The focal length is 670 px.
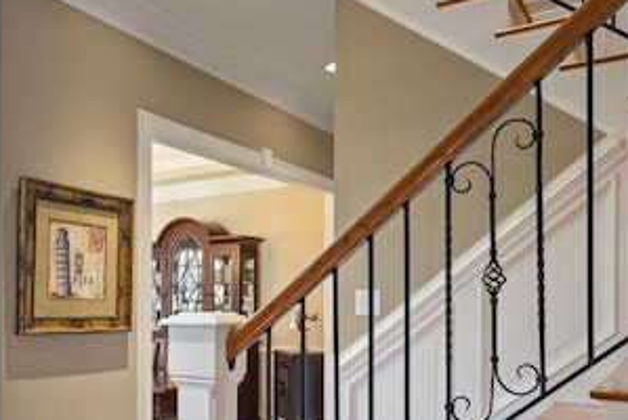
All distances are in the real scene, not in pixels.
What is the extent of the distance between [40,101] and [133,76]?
679 mm

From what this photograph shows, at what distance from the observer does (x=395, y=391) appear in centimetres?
301

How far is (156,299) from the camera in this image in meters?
6.87

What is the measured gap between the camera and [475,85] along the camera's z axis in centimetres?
312

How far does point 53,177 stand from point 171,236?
4.09 metres

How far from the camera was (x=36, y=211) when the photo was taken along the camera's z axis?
2881mm

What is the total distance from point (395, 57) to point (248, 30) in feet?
3.48

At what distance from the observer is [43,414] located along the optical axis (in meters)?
2.82

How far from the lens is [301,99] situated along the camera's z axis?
5072mm

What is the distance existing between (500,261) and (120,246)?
1834 millimetres

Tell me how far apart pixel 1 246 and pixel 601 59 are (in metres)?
2.55

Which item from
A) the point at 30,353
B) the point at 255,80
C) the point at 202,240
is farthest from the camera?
the point at 202,240

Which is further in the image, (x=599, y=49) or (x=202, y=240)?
(x=202, y=240)

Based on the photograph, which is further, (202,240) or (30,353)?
(202,240)

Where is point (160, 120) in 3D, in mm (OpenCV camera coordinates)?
(-868, -496, 3723)

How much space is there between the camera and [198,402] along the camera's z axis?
76.2 inches

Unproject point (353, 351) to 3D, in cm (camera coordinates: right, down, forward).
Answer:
(18, 66, 309)

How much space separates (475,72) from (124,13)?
1.75 meters

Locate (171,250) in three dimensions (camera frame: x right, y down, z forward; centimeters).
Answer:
(-155, 44, 705)

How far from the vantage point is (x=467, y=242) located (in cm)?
304

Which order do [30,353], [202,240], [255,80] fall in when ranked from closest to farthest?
1. [30,353]
2. [255,80]
3. [202,240]

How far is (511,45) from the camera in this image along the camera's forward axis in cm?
305

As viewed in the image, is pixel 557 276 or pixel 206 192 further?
pixel 206 192
